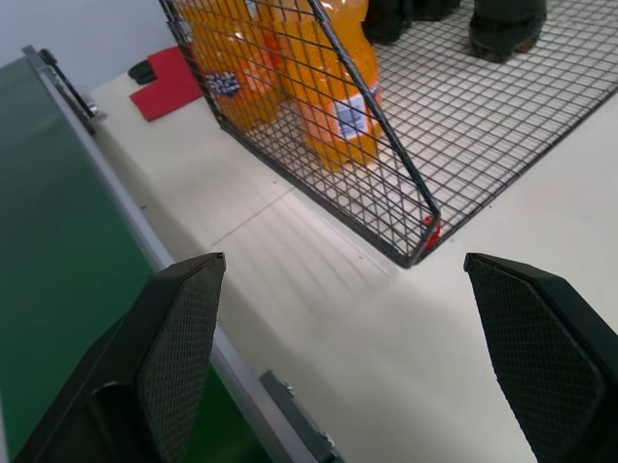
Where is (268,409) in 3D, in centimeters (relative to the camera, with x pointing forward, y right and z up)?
(13.1, -1.4, -6.1)

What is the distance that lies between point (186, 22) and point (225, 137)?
0.343ft

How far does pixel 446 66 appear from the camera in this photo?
1.180ft

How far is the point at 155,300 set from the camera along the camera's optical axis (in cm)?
7.3

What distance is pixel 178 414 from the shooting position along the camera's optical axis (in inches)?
2.73

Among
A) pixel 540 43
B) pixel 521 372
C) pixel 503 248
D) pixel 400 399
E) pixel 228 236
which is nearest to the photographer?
pixel 521 372

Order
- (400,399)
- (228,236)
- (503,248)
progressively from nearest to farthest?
(400,399) < (503,248) < (228,236)

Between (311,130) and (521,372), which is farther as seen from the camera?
(311,130)

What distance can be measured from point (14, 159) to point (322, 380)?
28.6 centimetres

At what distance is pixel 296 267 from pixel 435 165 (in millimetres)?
127

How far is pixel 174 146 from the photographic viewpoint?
38.4 cm

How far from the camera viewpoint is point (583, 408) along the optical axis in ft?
0.199

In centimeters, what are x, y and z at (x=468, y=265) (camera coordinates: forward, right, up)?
(10.3, 4.3, -0.9)

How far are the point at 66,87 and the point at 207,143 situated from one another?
217 mm

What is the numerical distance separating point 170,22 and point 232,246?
0.187 m

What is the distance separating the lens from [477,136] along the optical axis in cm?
29.1

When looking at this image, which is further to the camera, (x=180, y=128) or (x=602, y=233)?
(x=180, y=128)

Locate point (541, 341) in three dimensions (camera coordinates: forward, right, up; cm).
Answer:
(7.1, 4.3, -2.1)

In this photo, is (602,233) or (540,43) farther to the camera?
(540,43)

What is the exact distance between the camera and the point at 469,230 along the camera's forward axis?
24.2 cm

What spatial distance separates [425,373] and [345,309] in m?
0.057

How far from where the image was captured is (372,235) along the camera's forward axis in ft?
0.839

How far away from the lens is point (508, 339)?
8.4cm
